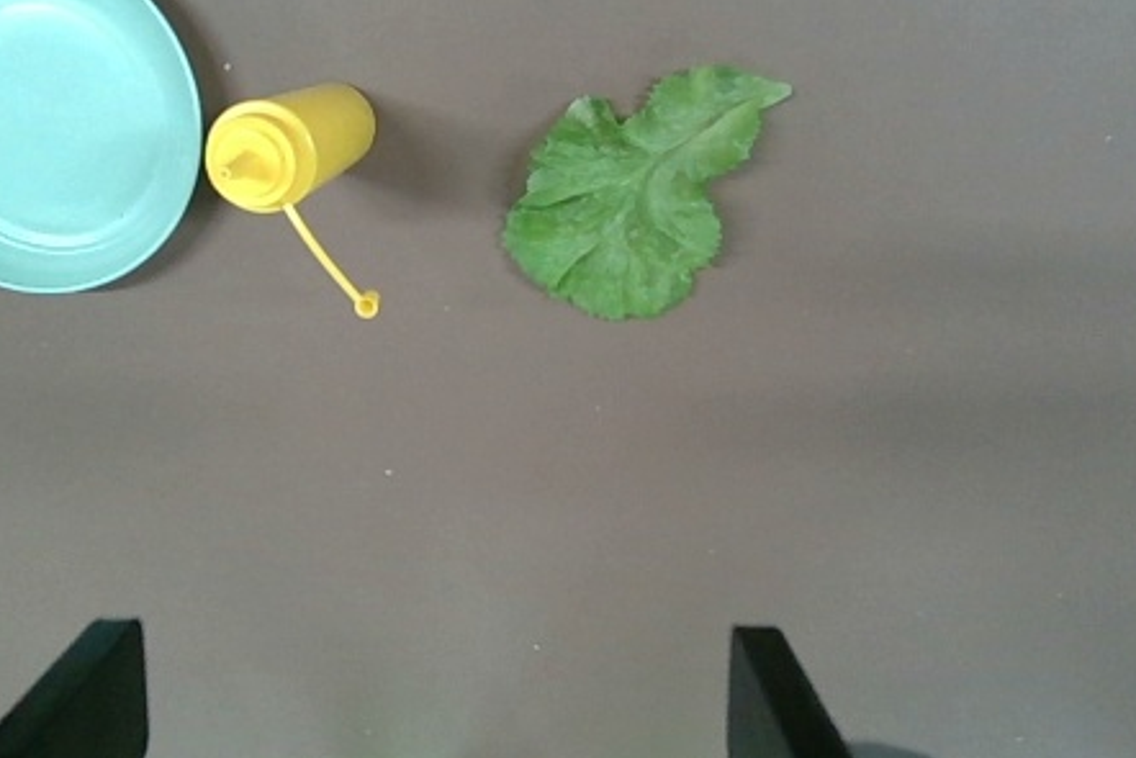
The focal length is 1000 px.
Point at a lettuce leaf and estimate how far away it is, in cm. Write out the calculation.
Position in the image: (612, 224)
Endpoints: (578, 305), (686, 69)
Apparent size = sqrt((686 - 578)^2 + (305 - 69)^2) = 260 px
Physical size: about 14.3 cm
Depth = focal length * physical size / apparent size = 1000 * 14.3 / 260 = 55.0 cm
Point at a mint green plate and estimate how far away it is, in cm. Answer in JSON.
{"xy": [19, 78], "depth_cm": 55.0}
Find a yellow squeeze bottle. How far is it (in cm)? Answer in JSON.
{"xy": [281, 147], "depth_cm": 40.6}
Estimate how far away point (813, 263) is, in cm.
55.8
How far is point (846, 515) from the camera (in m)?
0.600
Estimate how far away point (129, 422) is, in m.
0.612
